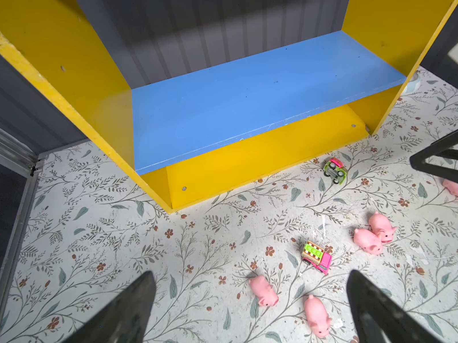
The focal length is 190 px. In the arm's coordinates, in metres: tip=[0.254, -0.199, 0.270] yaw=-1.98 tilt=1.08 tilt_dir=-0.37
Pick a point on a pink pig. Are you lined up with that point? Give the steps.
Pink pig: at (319, 320)
Going straight down, the gripper lands at: (261, 306)
Error right in the image ≈ 0.081 m
Error up in the image ≈ -0.017 m
Image right, in the arm's axes = (cos(yaw), sin(yaw)) = (cos(-1.98), sin(-1.98)) = (-0.398, -0.917)
Image up, in the arm's axes = (-sin(yaw), cos(yaw)) = (0.917, -0.398)
Move = error right × image right + error up × image up = 0.081 × (-0.398, -0.917) + (-0.017) × (0.917, -0.398) = (-0.048, -0.068) m
Goal = tip + move = (0.254, -0.199) + (-0.048, -0.068) = (0.206, -0.267) m
Length of the move = √((-0.048)² + (-0.068)²) = 0.083 m
Lined up (within 0.02 m)? 0.083 ≥ 0.02, so no
